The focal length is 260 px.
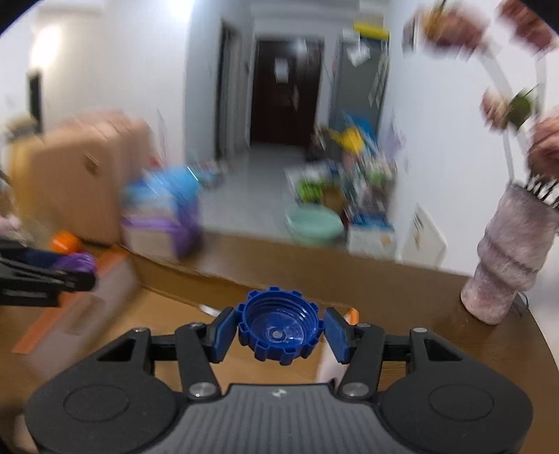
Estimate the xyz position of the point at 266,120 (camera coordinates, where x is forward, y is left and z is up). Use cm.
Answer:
(419.6, 26.2, 234.6)

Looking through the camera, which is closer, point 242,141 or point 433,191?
point 433,191

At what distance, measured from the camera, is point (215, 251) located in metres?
0.47

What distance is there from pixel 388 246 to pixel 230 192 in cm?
184.9

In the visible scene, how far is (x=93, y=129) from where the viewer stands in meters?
0.32

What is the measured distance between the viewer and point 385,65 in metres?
2.02

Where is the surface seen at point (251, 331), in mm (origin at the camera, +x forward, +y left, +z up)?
(126, 15, -40)

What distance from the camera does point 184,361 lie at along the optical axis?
7.0cm

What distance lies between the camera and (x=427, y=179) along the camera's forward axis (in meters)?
1.19

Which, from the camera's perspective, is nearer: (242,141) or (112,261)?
(112,261)

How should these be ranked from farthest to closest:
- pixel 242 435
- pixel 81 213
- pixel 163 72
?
pixel 163 72, pixel 81 213, pixel 242 435

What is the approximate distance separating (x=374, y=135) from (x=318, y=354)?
106.22 inches

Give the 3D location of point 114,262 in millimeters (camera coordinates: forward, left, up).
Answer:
(315, 237, -15)

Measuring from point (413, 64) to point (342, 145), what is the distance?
3.770 ft

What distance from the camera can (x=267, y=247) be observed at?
49.6cm

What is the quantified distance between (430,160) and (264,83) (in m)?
3.78

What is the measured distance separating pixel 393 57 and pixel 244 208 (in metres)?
2.15

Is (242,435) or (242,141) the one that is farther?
(242,141)

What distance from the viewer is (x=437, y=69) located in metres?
0.96

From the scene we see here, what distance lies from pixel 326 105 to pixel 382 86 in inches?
74.74

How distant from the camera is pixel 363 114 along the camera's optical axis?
94.58 inches

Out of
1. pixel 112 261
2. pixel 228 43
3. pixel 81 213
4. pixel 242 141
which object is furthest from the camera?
pixel 242 141

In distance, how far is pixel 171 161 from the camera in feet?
8.25
